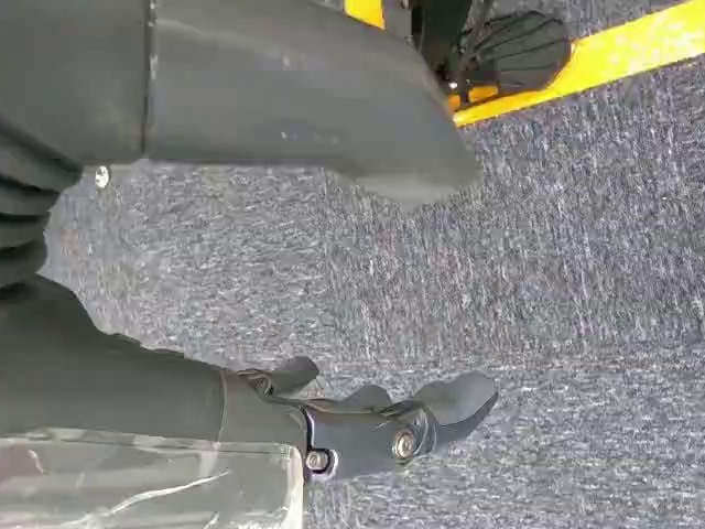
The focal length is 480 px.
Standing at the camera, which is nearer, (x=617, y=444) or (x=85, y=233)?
(x=617, y=444)

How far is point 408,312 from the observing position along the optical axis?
2.187 ft

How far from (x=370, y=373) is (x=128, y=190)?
25.20 inches

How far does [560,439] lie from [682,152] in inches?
14.00

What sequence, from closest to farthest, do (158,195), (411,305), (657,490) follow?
(657,490)
(411,305)
(158,195)

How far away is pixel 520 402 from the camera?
0.590 meters

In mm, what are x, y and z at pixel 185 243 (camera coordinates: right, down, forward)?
(-309, -40, 898)

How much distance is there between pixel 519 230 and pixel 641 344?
0.618 ft

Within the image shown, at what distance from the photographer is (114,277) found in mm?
1012

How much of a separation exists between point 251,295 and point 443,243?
35.2 centimetres

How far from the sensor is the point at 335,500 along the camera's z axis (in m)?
0.735

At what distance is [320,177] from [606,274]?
425mm

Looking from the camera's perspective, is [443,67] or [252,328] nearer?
[443,67]

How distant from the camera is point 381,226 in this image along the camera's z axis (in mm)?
685

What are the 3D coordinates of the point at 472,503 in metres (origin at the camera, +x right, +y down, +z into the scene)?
(0.160, 0.318, 0.624)

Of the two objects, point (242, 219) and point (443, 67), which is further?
point (242, 219)

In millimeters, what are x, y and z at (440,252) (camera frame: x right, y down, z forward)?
(119, -16, 641)

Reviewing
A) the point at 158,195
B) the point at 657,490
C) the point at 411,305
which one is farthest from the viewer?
the point at 158,195

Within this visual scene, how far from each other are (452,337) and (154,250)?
0.619m

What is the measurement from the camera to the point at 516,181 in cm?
58.7

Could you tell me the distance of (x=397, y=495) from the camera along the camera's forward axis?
0.680 metres

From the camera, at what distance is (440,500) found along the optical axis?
0.648 m

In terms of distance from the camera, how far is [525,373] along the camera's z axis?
58.6 cm
